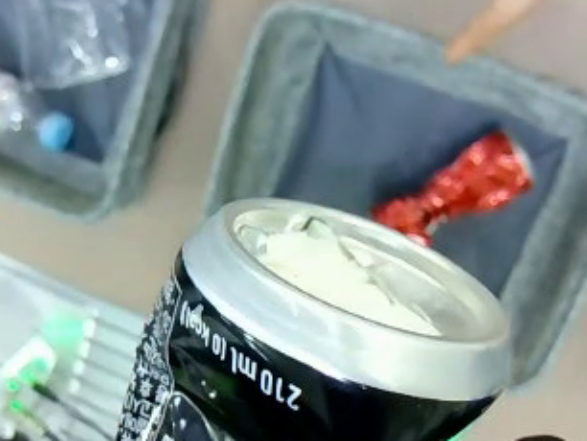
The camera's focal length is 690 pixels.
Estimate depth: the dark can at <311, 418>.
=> Approximately 8.8 cm
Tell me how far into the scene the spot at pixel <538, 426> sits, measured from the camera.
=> Approximately 58.9 cm
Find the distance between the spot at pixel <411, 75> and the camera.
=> Approximately 53.3 cm
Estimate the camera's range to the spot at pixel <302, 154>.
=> Approximately 56.5 cm
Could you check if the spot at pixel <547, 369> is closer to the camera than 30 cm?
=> No
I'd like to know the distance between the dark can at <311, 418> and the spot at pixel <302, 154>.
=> Approximately 48.4 cm
